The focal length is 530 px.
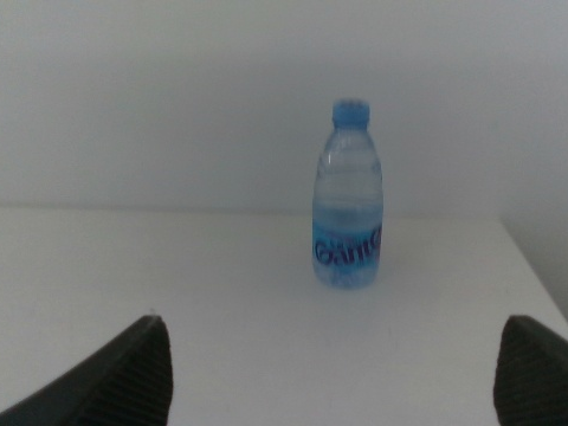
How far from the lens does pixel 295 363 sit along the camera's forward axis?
0.403m

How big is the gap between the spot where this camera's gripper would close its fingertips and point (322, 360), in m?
0.299

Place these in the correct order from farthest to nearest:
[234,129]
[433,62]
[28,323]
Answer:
[234,129]
[433,62]
[28,323]

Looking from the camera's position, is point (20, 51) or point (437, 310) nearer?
point (437, 310)

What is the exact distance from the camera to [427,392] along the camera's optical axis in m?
0.375

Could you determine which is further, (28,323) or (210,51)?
(210,51)

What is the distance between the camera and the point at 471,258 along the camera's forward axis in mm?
560

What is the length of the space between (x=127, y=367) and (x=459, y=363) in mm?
359

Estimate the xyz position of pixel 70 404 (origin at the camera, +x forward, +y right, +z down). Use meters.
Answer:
(0.082, -0.032, 0.029)

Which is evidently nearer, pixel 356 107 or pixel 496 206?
pixel 356 107

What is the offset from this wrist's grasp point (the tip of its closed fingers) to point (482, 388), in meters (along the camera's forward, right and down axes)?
(0.261, 0.131, 0.093)

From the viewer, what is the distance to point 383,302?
1.577 feet

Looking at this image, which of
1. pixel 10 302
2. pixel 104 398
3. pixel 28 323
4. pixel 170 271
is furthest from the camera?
pixel 170 271

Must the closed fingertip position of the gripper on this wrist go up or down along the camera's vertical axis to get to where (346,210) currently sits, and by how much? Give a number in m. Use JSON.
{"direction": "up", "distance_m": 0.035}

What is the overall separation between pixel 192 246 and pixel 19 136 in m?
0.251

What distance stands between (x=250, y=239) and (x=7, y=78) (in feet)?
1.062

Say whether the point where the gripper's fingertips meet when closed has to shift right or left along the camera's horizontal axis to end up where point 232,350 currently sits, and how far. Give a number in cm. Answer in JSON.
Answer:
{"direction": "left", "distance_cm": 5.1}

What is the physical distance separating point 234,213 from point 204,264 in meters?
0.130

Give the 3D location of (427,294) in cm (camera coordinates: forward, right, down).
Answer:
(49.4, 13.4, 7.5)

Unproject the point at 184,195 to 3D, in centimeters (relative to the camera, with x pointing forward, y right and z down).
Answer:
(65.7, -12.2, -2.1)

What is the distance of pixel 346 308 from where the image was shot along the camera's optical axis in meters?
0.472

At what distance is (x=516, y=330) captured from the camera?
0.106 m

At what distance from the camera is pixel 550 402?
9.2 centimetres

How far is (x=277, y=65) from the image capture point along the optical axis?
0.587m

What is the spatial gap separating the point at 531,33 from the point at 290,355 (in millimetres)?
421

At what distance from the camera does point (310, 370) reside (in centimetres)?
39.6

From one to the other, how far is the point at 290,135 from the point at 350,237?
0.622 ft
